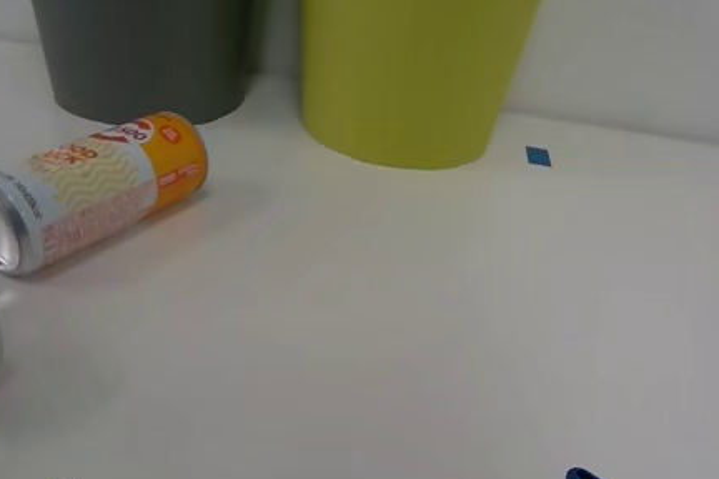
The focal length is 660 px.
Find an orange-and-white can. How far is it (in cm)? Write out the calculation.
Location: (50, 207)
Endpoints: (67, 144), (107, 237)
Apparent size = sqrt((107 - 67)**2 + (237 - 144)**2) = 101 px
Actual size ~ 5.2 cm
Depth = focal length * actual size / apparent size = 660 * 5.2 / 101 = 34.0 cm
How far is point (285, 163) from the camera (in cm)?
47.6
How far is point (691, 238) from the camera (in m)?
0.448
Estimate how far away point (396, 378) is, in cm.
30.1
